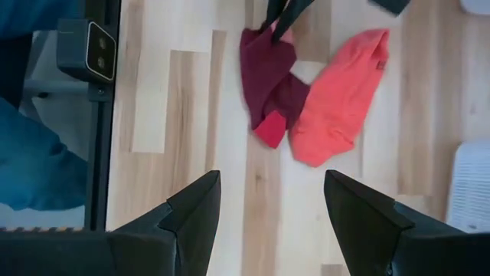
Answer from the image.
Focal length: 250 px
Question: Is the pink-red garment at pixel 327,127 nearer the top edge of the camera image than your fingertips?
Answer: Yes.

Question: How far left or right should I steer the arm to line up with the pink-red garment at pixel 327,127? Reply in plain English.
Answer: It's 7 centimeters to the right.

